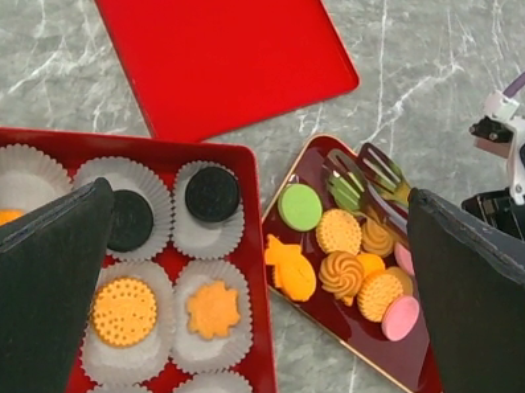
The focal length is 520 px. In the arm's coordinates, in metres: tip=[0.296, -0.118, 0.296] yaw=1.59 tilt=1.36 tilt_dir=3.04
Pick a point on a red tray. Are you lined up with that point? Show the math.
Red tray: at (73, 148)
Spot straight below the gripper: (75, 305)
Error right in the picture ~ -0.025 m
Error up in the picture ~ 0.102 m
Picture right, in the arm's axes = (cos(yaw), sin(yaw)) = (cos(1.59), sin(1.59)) = (-0.019, 1.000)
Picture up, in the arm's axes = (-sin(yaw), cos(yaw)) = (-1.000, -0.019)
Move = error right * picture right + error up * picture up = -0.025 * (-0.019, 1.000) + 0.102 * (-1.000, -0.019) = (-0.102, -0.027) m
Target = tip + move = (0.296, -0.118) + (-0.102, -0.027) = (0.194, -0.145) m
Distance to move = sqrt((-0.102)**2 + (-0.027)**2) = 0.106 m
Lined up (within 0.02 m)? 0.106 >= 0.02, so no
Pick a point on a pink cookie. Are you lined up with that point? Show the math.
Pink cookie: at (402, 314)
Spot straight below the gripper: (75, 305)
Error right in the picture ~ 0.286 m
Error up in the picture ~ 0.012 m
Picture right, in the arm's axes = (cos(yaw), sin(yaw)) = (cos(1.59), sin(1.59)) = (-0.019, 1.000)
Picture up, in the arm's axes = (-sin(yaw), cos(yaw)) = (-1.000, -0.019)
Move = error right * picture right + error up * picture up = 0.286 * (-0.019, 1.000) + 0.012 * (-1.000, -0.019) = (-0.017, 0.286) m
Target = tip + move = (0.296, -0.118) + (-0.017, 0.286) = (0.279, 0.168) m
Distance to move = sqrt((-0.017)**2 + 0.286**2) = 0.287 m
Lined up (within 0.02 m)? 0.287 >= 0.02, so no
